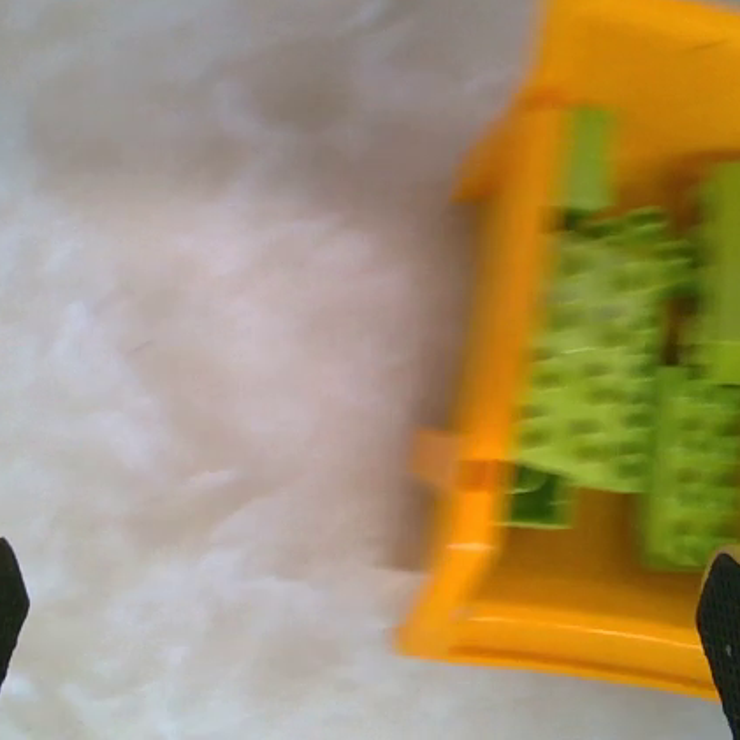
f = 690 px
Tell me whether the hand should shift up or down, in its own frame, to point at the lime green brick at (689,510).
down

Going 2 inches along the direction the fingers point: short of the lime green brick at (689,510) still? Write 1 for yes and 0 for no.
1

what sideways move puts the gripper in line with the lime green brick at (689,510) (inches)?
right by 4.0 inches

